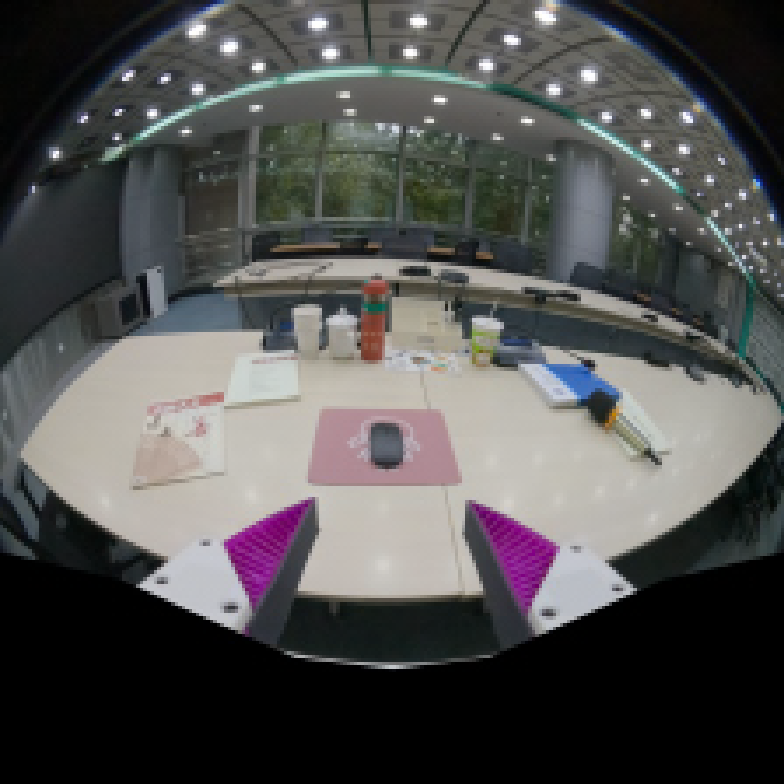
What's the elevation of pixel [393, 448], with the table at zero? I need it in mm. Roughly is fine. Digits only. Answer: 17
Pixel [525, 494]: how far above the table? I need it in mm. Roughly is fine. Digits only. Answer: 0
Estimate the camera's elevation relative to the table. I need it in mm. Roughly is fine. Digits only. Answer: 390
